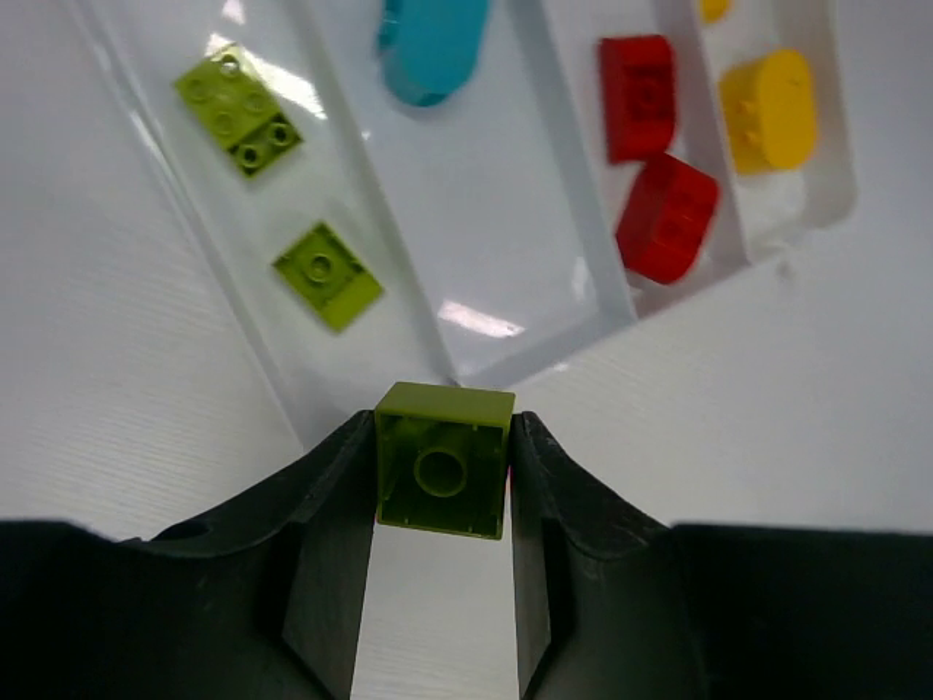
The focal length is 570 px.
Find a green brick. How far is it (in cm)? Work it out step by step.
Location: (442, 433)
Edges: (433, 530), (446, 386)
Apparent size = √((446 − 433)² + (530 − 386)²) = 145 px
Physical size ≈ 3.5 cm
Distance from the camera = focal length × physical size / apparent size = 570 × 3.5 / 145 = 13.8 cm
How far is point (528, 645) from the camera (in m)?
0.094
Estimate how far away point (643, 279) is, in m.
0.334
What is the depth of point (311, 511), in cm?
8.3
